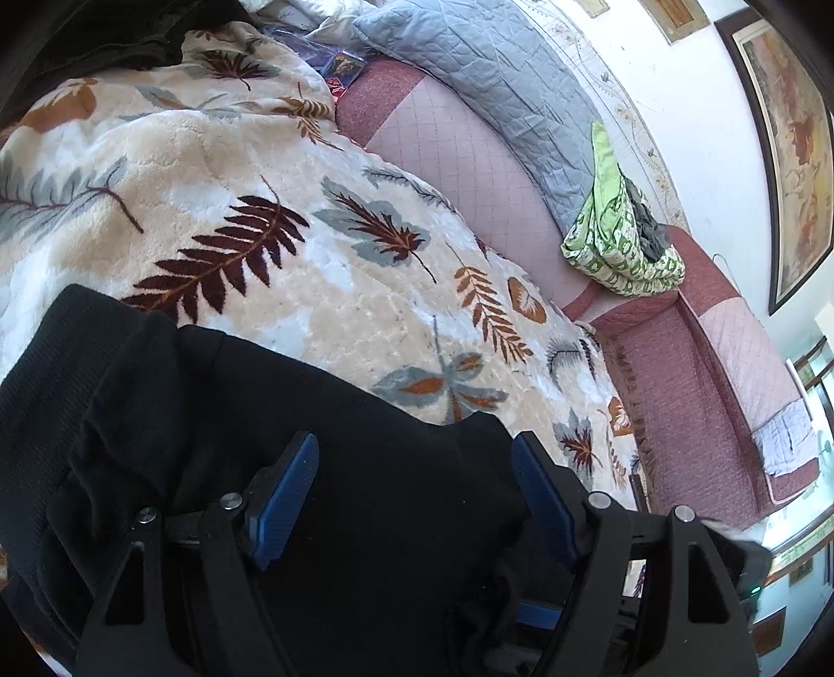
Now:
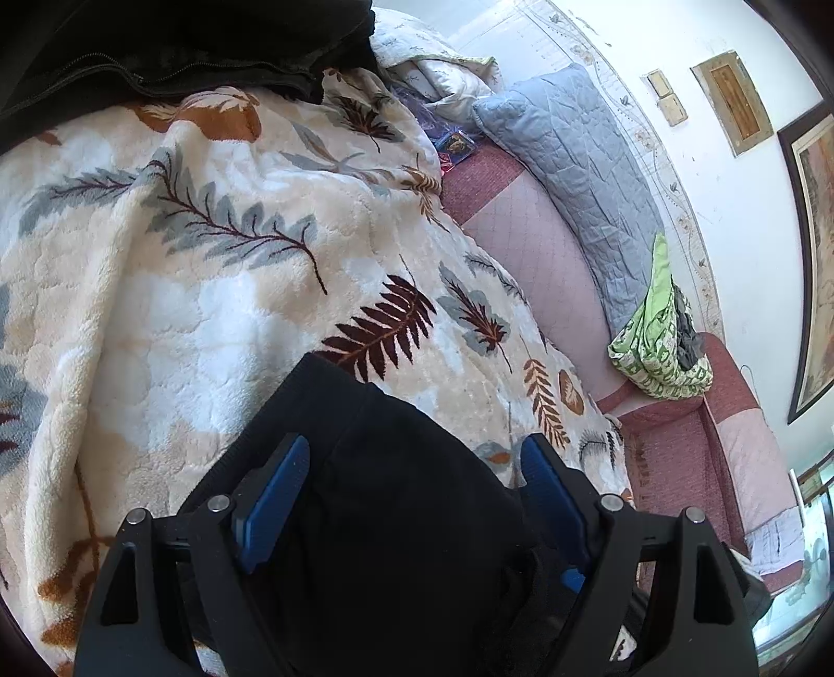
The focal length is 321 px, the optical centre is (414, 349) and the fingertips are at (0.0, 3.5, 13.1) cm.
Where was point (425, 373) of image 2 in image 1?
[289, 295]
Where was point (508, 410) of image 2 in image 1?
[433, 325]
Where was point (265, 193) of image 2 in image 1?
[85, 157]
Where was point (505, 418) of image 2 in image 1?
[429, 336]
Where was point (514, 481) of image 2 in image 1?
[454, 413]
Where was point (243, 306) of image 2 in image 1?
[39, 272]
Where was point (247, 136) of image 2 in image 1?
[79, 114]
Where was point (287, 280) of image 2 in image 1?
[84, 229]
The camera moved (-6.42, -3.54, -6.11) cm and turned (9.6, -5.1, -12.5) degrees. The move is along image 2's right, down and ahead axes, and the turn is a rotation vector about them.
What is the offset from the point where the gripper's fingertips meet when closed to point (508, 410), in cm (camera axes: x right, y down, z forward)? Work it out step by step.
Match in image 1: (433, 325)
Lens distortion: too large to triangulate
Depth by eye ≈ 34.7 cm
Right of the camera ≈ 10.5 cm
Down from the camera ≈ 6.8 cm
Offset = (right, down, depth) - fingertips = (10.5, 6.8, 34.7) - (0.0, 3.5, 13.1) = (10.5, 3.3, 21.6) cm
Is that point where the fingertips would close? no
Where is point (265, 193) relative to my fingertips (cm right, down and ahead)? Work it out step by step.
Match in image 1: (85, 157)
Lens distortion: too large to triangulate
Depth by eye ≈ 18.7 cm
Right of the camera ≈ -10.4 cm
Down from the camera ≈ -10.8 cm
Offset = (right, down, depth) - fingertips = (-10.4, -10.8, 18.7) - (0.0, 3.5, 13.1) = (-10.4, -14.3, 5.6) cm
Is that point where the fingertips would close? no
